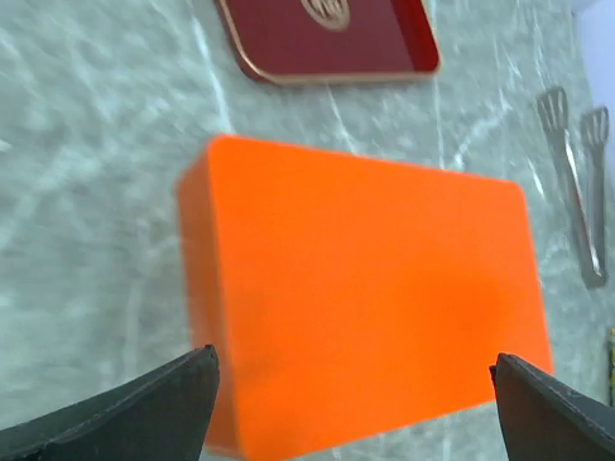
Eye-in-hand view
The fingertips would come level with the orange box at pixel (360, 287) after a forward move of 15 cm.
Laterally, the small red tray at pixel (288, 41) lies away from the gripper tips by 7 cm left.
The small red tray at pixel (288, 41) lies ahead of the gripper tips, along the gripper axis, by 36 cm.
